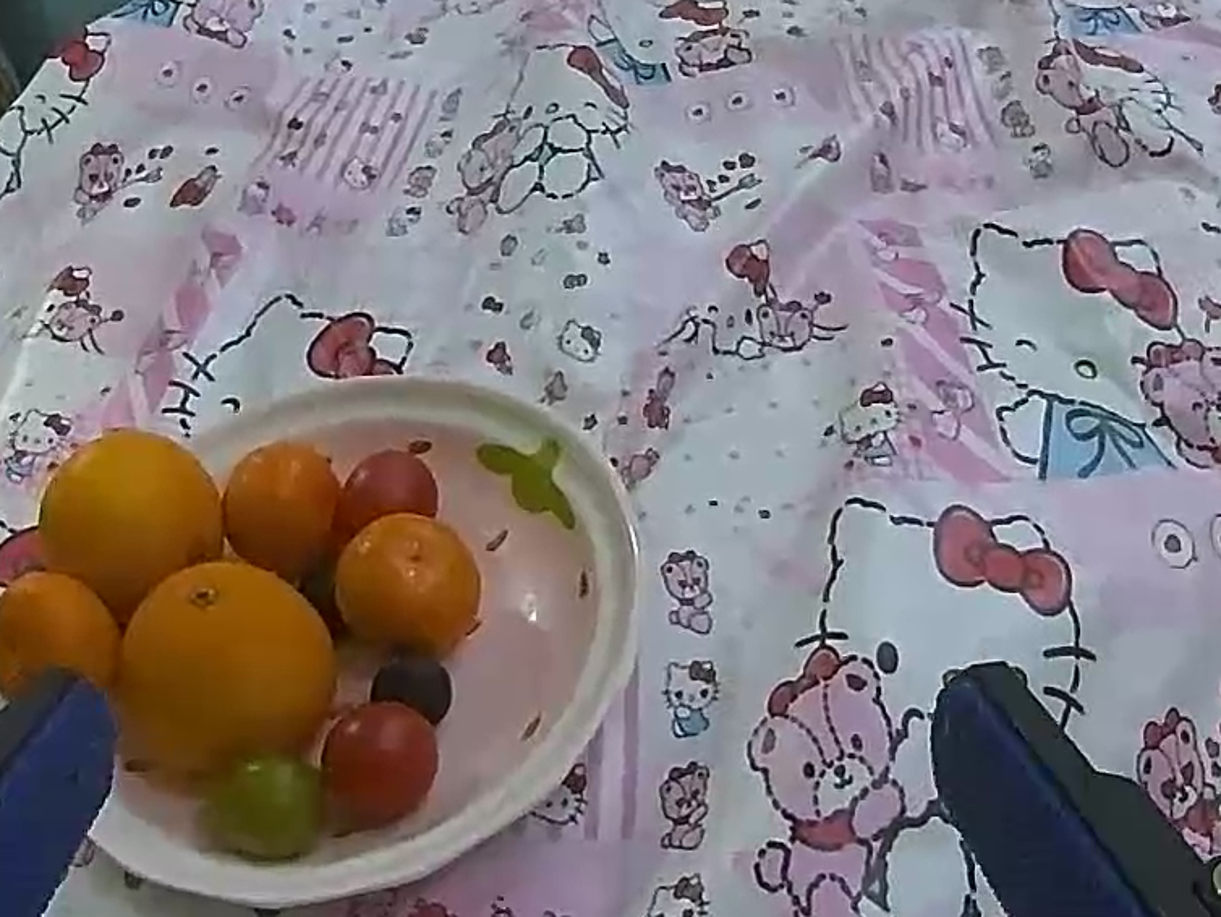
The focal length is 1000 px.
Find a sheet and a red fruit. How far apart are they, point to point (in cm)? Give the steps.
Sheet: pixel (1187, 303), depth ~ 32.1 cm
Red fruit: pixel (395, 478), depth ~ 32.3 cm
Offset in the image plane ~ 30.2 cm
Depth offset = 32.3 - 32.1 = 0.2 cm
Straight-line distance = sqrt(offset in the image plane**2 + depth offset**2) = sqrt(30.2**2 + 0.2**2) = 30.2 cm
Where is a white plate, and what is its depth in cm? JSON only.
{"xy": [548, 661], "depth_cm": 28.1}
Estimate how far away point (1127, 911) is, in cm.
6.2
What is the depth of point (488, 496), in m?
0.334
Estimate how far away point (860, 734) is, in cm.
22.7
